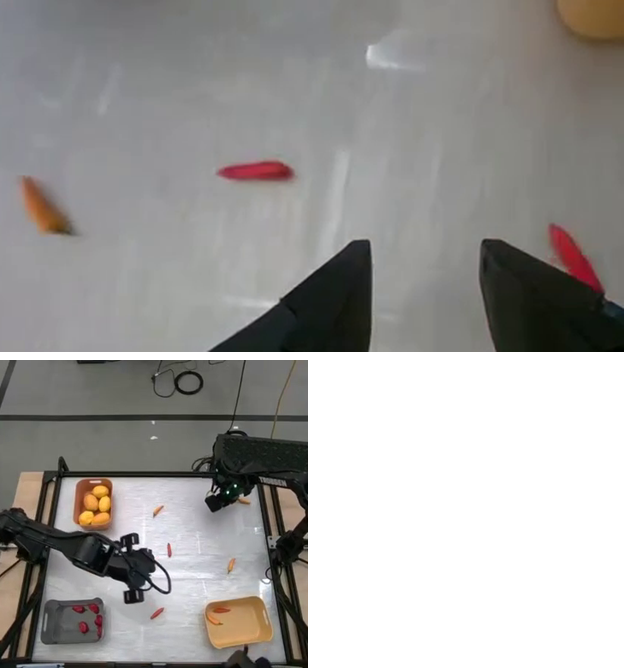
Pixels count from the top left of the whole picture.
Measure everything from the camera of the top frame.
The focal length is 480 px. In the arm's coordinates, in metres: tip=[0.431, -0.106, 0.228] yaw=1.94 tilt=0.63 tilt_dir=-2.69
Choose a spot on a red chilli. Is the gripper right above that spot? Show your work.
Red chilli: pixel (256, 171)
Spot straight below the gripper: (416, 305)
Error right in the image ≈ -0.116 m
Error up in the image ≈ 0.095 m
Image right, in the arm's axes = (cos(yaw), sin(yaw)) = (cos(1.94), sin(1.94)) = (-0.361, 0.933)
Image up, in the arm's axes = (-sin(yaw), cos(yaw)) = (-0.933, -0.361)
Move = error right × image right + error up × image up = -0.116 × (-0.361, 0.933) + 0.095 × (-0.933, -0.361) = (-0.047, -0.143) m
Goal = tip + move = (0.431, -0.106) + (-0.047, -0.143) = (0.384, -0.249) m
Length of the move = √((-0.047)² + (-0.143)²) = 0.151 m
Lined up (within 0.02 m)? 0.151 ≥ 0.02, so no
